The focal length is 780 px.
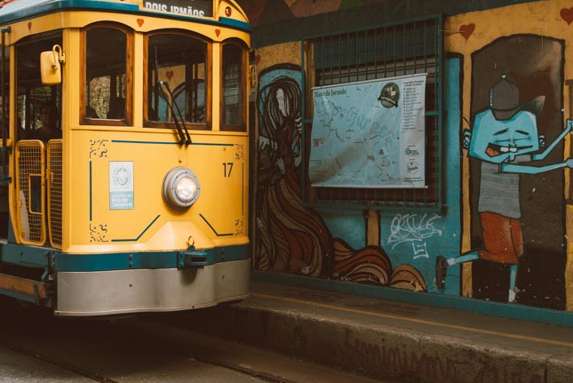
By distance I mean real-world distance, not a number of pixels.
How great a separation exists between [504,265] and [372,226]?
1600 millimetres

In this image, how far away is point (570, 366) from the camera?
5.39 metres

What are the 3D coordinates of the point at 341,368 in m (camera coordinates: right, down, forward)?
(0.47, 1.52, 6.83)

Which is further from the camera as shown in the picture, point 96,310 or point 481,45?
point 481,45

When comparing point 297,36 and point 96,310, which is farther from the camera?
point 297,36

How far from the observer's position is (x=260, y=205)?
9.83m

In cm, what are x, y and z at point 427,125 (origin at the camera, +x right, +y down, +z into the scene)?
(144, -67, 803)

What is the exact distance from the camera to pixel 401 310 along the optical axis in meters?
7.63

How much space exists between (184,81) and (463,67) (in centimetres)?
282

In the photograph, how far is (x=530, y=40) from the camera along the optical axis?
23.5ft

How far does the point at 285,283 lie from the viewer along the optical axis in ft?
31.2

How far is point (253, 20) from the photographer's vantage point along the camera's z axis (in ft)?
33.0

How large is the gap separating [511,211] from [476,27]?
1804mm

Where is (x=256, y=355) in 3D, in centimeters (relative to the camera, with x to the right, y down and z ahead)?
(-28, 151, 728)

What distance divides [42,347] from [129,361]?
102cm

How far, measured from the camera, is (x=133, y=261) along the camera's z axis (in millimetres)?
6006

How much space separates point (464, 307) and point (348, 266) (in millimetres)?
1508

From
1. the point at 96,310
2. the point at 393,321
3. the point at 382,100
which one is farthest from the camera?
the point at 382,100

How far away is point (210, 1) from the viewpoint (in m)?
6.71

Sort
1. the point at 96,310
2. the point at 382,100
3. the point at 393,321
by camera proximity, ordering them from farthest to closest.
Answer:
the point at 382,100 → the point at 393,321 → the point at 96,310

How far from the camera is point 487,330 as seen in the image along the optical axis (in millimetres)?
6684

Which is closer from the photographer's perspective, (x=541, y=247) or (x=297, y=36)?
(x=541, y=247)

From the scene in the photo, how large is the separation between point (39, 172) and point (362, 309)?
3342 millimetres
